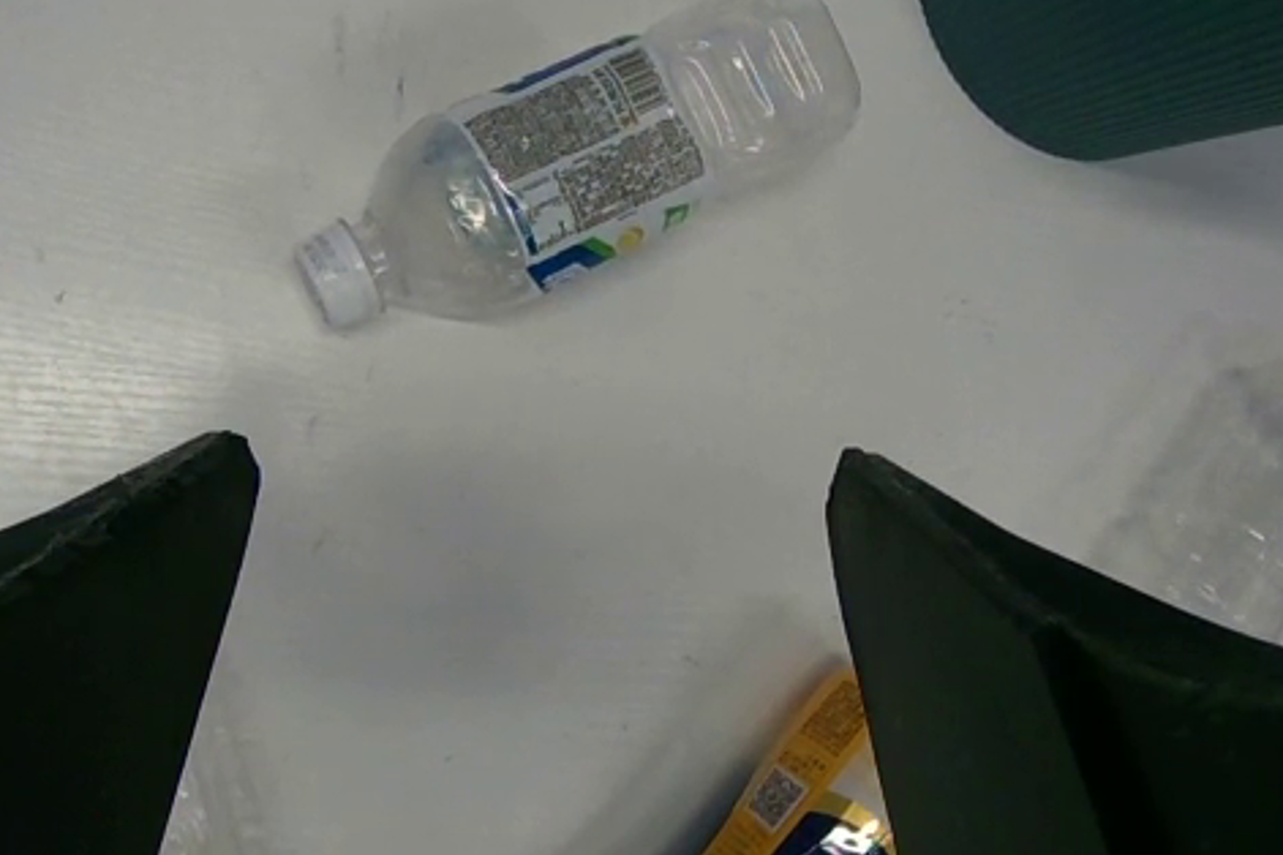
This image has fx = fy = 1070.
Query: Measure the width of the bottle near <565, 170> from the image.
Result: 6.2 centimetres.
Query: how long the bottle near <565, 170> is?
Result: 19.4 centimetres.
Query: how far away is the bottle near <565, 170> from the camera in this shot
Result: 32.6 centimetres.
